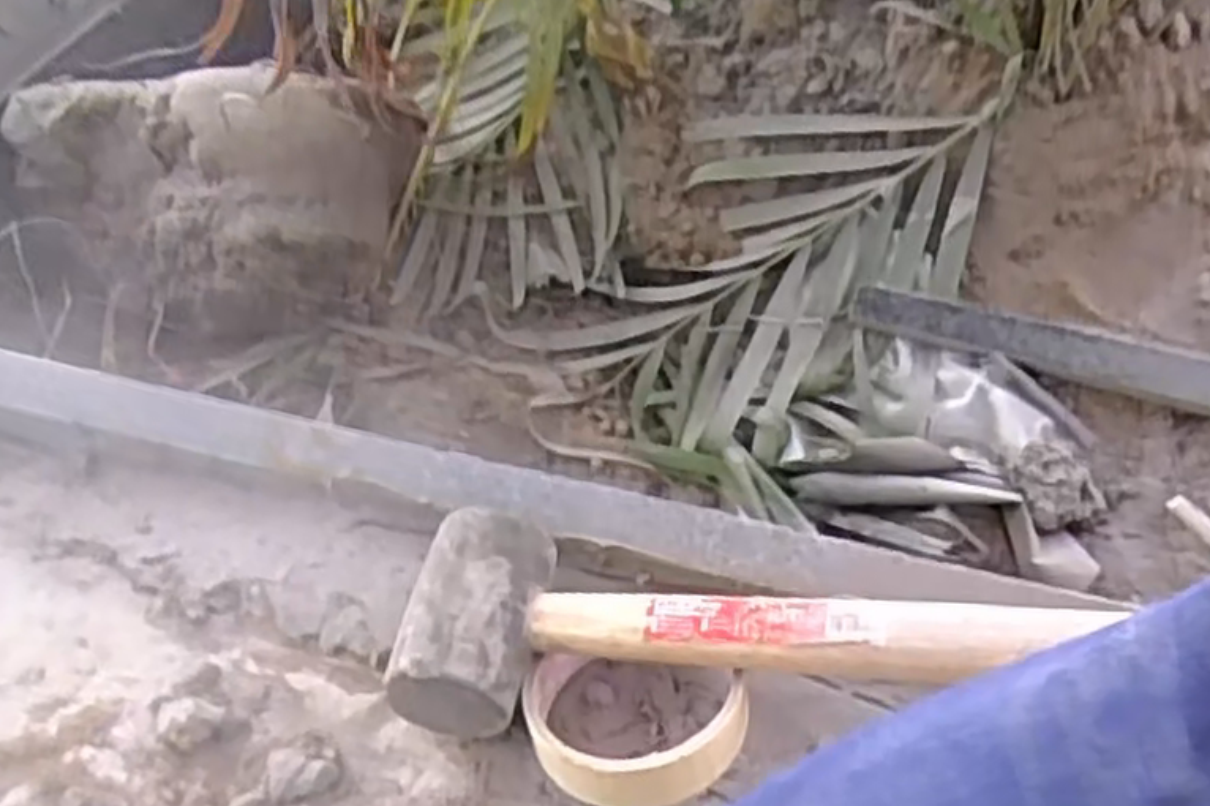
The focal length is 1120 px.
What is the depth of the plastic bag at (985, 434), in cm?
64.9
